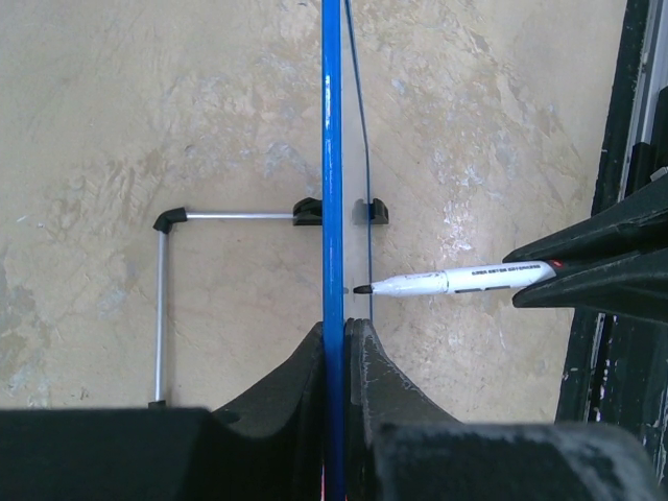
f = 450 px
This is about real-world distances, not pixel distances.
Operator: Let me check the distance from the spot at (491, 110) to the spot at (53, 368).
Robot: 39.8cm
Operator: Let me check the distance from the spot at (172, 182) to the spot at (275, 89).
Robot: 11.1cm
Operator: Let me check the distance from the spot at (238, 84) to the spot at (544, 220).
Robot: 28.5cm
